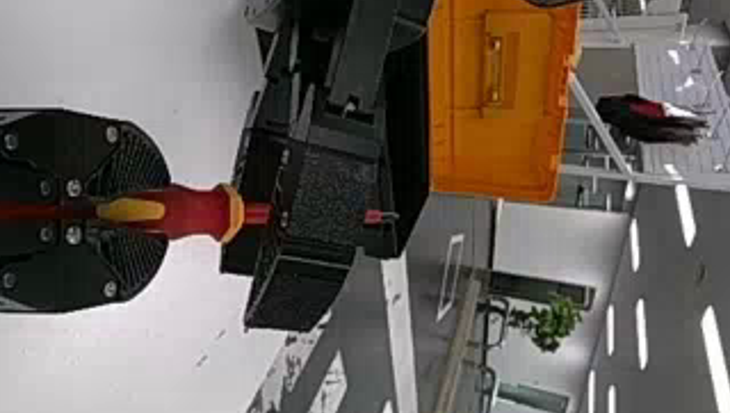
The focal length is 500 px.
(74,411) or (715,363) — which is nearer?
(74,411)

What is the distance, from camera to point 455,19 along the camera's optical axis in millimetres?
664

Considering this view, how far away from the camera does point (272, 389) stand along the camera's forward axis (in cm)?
233.3

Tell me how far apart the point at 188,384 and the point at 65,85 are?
314mm

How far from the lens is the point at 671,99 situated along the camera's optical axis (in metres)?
1.377

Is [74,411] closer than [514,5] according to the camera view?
Yes

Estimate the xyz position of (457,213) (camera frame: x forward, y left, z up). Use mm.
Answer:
(6890, -1243, -94)

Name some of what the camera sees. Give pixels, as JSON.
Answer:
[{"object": "screwdriver", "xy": [195, 213]}]

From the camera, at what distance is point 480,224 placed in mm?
9312

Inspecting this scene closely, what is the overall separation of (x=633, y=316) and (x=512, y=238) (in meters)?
2.669

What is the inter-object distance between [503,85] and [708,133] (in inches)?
31.57

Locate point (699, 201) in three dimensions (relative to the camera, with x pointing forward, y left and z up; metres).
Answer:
(6.227, -3.991, 0.054)

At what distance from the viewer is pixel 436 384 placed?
724.8cm

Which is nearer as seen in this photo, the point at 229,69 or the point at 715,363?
the point at 229,69

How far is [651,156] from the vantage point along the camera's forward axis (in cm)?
121.3

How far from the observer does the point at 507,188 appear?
2.460 ft

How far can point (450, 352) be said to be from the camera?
307.46 inches

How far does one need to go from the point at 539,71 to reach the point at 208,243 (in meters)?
0.469
